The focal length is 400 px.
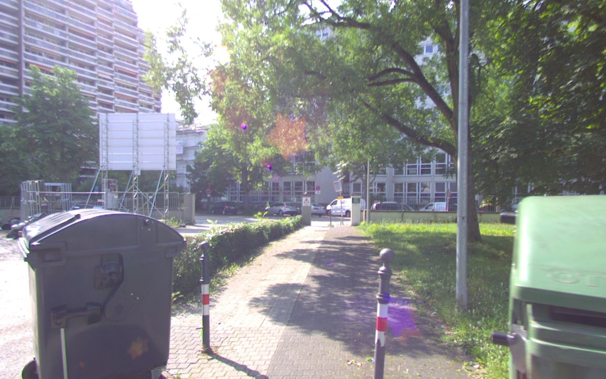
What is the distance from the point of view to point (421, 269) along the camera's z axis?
29.6 feet

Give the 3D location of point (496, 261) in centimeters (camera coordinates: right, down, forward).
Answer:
(466, 169, 976)

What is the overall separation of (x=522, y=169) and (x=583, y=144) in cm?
248

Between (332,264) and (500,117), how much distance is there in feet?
19.1

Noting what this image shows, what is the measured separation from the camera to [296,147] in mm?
14872

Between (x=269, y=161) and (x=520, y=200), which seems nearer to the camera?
(x=269, y=161)

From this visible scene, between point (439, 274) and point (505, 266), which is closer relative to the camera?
point (439, 274)

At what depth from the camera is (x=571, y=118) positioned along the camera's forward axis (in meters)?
16.3

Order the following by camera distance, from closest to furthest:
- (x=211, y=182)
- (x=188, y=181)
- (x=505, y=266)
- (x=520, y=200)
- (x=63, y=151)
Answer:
(x=505, y=266) → (x=520, y=200) → (x=63, y=151) → (x=211, y=182) → (x=188, y=181)

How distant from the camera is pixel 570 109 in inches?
636

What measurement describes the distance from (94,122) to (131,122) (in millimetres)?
6255

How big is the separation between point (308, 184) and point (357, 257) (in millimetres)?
41494

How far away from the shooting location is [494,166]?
10.4m

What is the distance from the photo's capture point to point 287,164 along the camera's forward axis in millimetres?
12974

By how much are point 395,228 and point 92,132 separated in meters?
22.4

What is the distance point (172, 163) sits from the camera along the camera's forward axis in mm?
24688

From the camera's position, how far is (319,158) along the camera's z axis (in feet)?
57.0

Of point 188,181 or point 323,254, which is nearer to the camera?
point 323,254

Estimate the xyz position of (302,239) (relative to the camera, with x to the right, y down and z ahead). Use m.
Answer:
(-0.04, 2.06, 17.14)

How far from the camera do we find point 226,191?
4739 centimetres

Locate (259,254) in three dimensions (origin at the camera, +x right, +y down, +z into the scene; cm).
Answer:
(-92, 133, 835)

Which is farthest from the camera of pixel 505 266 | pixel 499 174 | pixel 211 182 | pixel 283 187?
pixel 283 187

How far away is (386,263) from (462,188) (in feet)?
148
